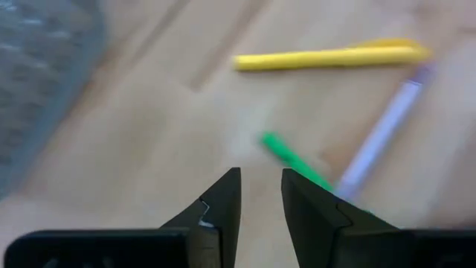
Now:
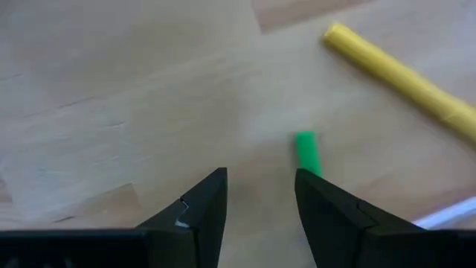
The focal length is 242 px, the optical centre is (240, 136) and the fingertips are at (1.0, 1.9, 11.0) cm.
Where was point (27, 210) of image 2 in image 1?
out of view
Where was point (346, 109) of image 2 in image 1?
[284, 100]
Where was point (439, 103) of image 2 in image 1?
[334, 57]
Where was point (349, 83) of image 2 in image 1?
[274, 83]
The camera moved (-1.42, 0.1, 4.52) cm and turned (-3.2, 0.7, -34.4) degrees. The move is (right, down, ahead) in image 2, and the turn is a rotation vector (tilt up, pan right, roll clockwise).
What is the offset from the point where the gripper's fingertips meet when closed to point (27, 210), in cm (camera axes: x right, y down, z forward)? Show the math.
Match in image 1: out of view, so can't triangulate
Estimated depth ≈ 10.4 cm
Right of the camera = (x − centre x) × depth ÷ focal length = (27 − 240) × 10.4 ÷ 242 = -9.2 cm
Down from the camera = (y − centre y) × depth ÷ focal length = (210 − 136) × 10.4 ÷ 242 = 3.2 cm
Offset = (right, down, depth) − fingertips = (-9.2, 3.2, 10.4) − (1.0, 1.9, 11.0) = (-10.2, 1.3, -0.6) cm
Would the fingertips close on that exact spot? no
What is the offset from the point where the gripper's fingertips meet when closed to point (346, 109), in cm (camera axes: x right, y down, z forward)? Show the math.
Match in image 1: (284, 100)
Lens distortion: small
Without the rotation = (284, 100) rotated by (3.2, -0.7, 34.4) degrees = (298, 118)
Parallax in x = 298 − 346 = -48 px
Pixels from centre = 298 − 240 = 58 px
Depth = (focal length × move right − pixels from centre × move ahead) ÷ parallax = (242 × (-1.42) − 58 × 4.52) ÷ (-48) = (-343.64 − 262.16) ÷ (-48) = -605.8 ÷ (-48) = 12.6 cm
Right of the camera = (x − centre x) × depth ÷ focal length = (346 − 240) × 12.6 ÷ 242 = 5.5 cm
Down from the camera = (y − centre y) × depth ÷ focal length = (109 − 136) × 12.6 ÷ 242 = -1.4 cm
Offset = (right, down, depth) − fingertips = (5.5, -1.4, 12.6) − (1.0, 1.9, 11.0) = (4.5, -3.3, 1.6) cm
Would the fingertips close on that exact spot? no
